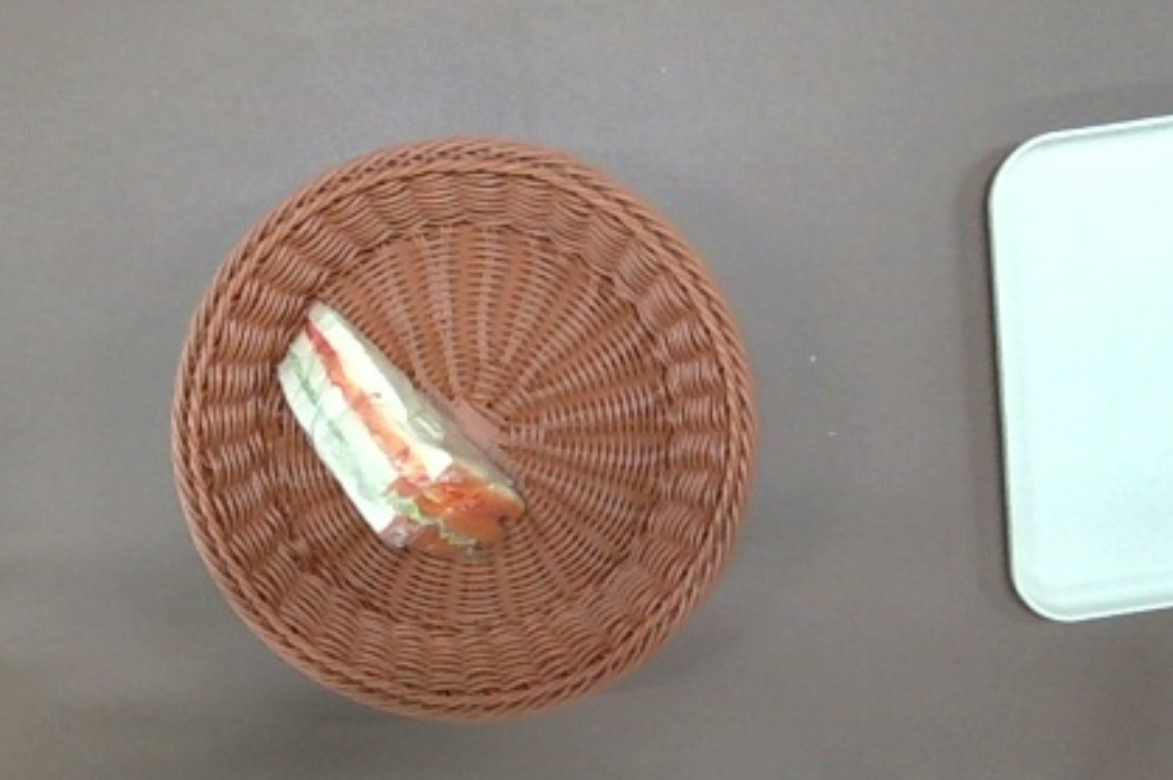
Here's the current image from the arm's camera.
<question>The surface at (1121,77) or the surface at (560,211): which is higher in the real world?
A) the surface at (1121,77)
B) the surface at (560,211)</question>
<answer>B</answer>
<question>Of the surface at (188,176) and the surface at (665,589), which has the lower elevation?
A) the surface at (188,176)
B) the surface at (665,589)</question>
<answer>A</answer>
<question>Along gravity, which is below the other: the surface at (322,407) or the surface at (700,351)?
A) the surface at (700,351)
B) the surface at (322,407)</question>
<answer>A</answer>
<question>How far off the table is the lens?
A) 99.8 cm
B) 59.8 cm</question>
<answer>B</answer>
